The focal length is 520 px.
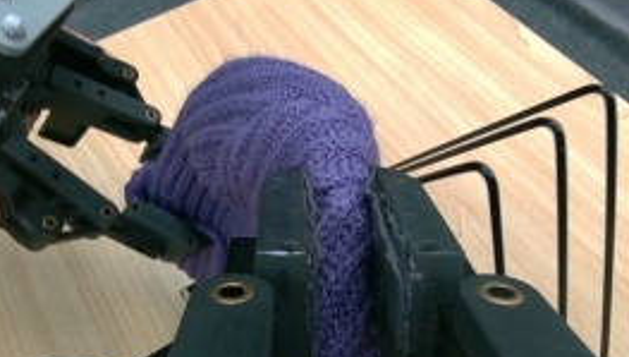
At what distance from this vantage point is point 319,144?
0.126 meters

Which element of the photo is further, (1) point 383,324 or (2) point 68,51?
(2) point 68,51

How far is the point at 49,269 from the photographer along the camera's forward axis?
0.334 meters

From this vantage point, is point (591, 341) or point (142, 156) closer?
point (142, 156)

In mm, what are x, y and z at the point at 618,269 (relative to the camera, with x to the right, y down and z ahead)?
(192, 58, 337)

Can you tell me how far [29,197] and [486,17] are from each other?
40.5cm

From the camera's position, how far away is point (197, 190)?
20.1 cm

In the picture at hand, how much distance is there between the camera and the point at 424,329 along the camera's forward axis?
79 mm

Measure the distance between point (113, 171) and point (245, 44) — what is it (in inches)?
6.17

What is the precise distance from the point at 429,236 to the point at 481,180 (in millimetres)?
306

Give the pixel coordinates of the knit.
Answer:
[266, 130]

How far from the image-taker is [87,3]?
1.416 m

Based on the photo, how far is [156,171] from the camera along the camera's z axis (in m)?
0.216

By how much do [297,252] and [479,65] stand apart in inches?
15.49

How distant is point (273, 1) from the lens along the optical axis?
1.561 feet

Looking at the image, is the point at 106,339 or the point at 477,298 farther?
the point at 106,339

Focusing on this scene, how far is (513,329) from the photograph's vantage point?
0.210ft

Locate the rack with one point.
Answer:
(556, 204)

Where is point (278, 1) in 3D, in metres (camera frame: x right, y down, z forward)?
(-0.033, -0.163, 0.476)
